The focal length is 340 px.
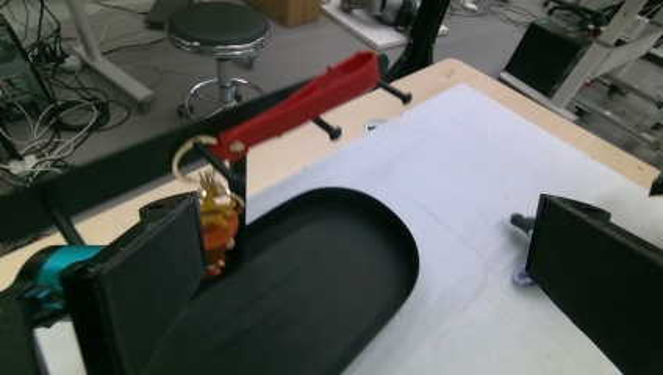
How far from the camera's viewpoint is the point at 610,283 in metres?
0.070

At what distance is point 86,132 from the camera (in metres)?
1.228

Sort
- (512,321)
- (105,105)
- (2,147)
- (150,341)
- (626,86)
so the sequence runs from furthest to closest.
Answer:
(626,86)
(105,105)
(2,147)
(512,321)
(150,341)

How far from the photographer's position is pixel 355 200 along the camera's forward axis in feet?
1.257

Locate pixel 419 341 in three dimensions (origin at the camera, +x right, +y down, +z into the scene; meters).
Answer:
(0.080, 0.141, 0.309)

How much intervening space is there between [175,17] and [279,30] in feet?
3.618

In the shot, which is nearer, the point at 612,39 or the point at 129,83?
the point at 129,83

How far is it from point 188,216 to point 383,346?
0.269 metres

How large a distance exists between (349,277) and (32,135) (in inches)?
53.46

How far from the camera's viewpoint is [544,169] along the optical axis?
1.683ft

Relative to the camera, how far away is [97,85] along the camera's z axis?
4.585 ft

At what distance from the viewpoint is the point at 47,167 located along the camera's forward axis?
1090 mm

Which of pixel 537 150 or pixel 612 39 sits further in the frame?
pixel 612 39

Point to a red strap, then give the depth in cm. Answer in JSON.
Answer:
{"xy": [305, 100], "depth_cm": 18.7}

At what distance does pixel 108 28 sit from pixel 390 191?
6.379 feet

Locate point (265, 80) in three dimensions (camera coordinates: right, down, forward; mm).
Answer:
(-323, -520, 1642)

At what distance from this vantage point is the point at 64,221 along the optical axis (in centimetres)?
13.4

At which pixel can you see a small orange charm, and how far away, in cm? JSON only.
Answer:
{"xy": [216, 225], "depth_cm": 21.0}

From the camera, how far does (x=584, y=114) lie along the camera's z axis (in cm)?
194.9
